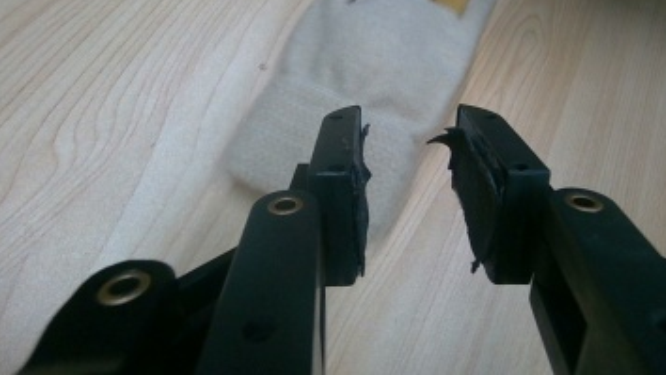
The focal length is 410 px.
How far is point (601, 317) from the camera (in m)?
0.055
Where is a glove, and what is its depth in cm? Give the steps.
Position in the image: (377, 55)
Endpoints: (293, 31), (448, 109)
Size in the image = sqrt((448 - 293)^2 + (109 - 31)^2) = 174 px
Physical size ≈ 8.6 cm
Depth = focal length * physical size / size in the image = 410 * 8.6 / 174 = 20.3 cm
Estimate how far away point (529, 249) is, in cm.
8.3
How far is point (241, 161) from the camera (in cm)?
16.8
